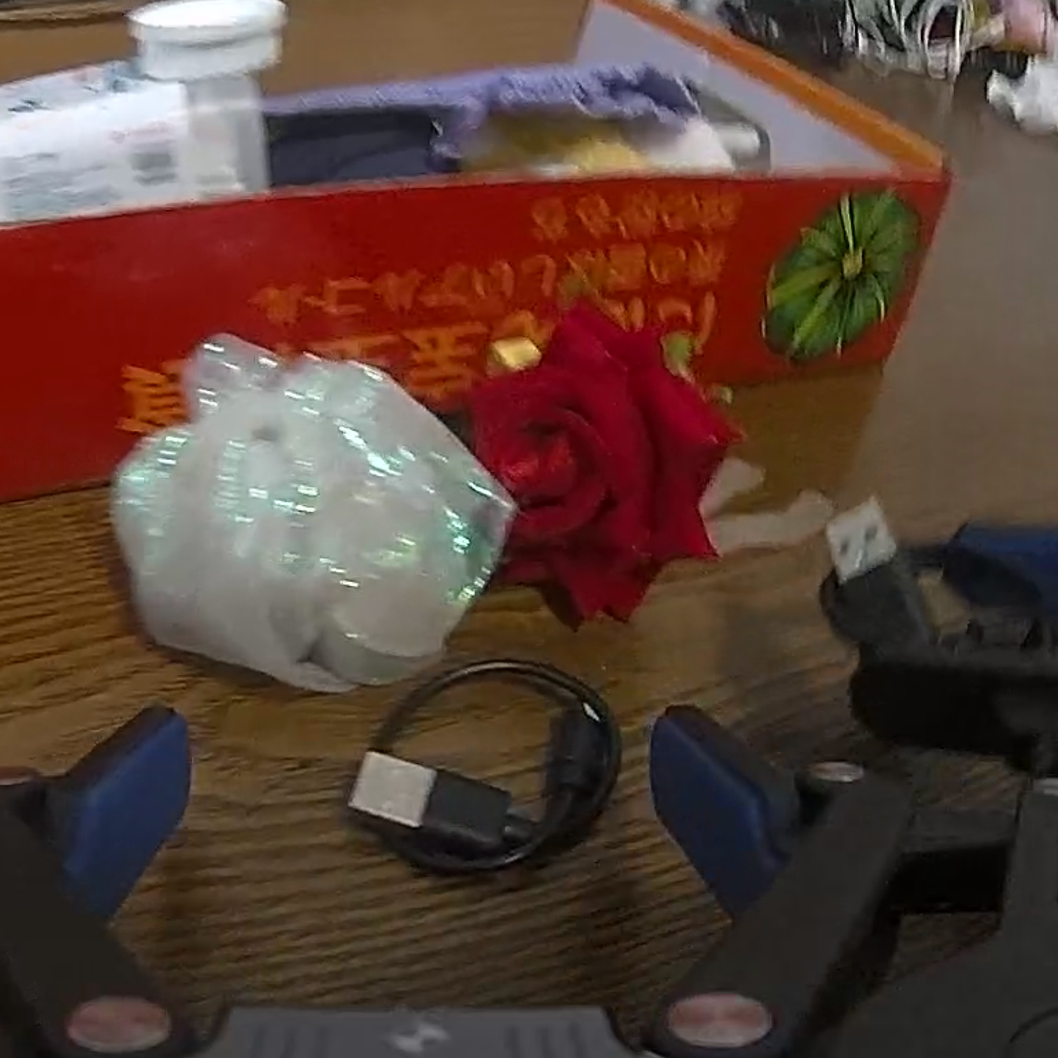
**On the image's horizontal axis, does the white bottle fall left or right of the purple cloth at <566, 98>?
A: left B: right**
A: left

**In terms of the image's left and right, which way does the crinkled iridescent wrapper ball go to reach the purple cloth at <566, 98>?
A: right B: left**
A: right

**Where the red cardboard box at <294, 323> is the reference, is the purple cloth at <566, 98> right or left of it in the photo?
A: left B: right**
B: right

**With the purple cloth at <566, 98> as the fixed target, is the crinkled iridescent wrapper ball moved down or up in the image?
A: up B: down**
A: up

